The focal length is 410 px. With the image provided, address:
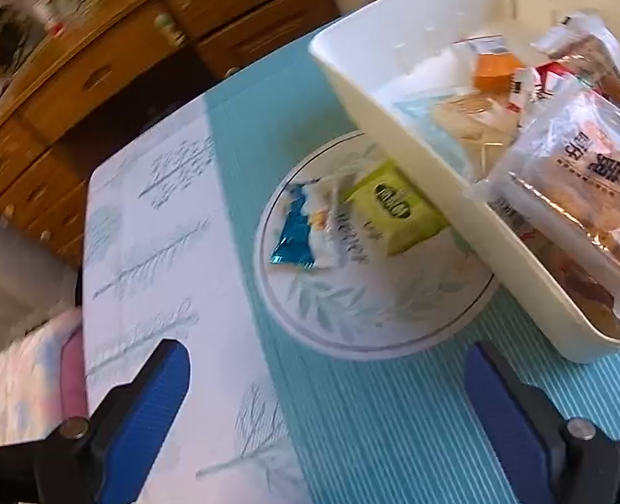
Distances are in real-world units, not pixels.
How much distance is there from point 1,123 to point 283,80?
89.7cm

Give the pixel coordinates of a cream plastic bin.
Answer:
(374,83)

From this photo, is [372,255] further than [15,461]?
Yes

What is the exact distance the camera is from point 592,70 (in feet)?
0.811

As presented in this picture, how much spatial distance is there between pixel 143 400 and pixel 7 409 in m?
0.769

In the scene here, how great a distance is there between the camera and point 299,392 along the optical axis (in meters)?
0.290

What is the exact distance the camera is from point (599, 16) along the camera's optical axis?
10.21 inches

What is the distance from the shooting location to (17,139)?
0.891 meters

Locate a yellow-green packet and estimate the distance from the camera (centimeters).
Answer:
[396,207], 31.7 centimeters

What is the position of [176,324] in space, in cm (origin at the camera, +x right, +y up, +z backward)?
(-12.4, -6.8, -36.1)

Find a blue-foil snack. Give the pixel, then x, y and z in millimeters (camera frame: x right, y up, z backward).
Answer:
(299,234), at (-9, 15, -352)

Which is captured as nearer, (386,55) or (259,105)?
(386,55)

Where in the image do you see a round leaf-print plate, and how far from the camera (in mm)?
[359,314], 299 mm

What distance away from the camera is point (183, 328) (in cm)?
35.6

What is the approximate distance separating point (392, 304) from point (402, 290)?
0.041ft

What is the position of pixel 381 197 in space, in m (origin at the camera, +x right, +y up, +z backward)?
(0.058, 0.044, -0.327)

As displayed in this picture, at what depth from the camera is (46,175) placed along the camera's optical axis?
40.03 inches

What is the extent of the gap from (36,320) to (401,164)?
1568mm

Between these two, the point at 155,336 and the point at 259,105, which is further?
the point at 259,105

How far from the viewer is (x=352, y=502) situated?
238 millimetres

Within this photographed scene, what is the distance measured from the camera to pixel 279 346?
313 mm
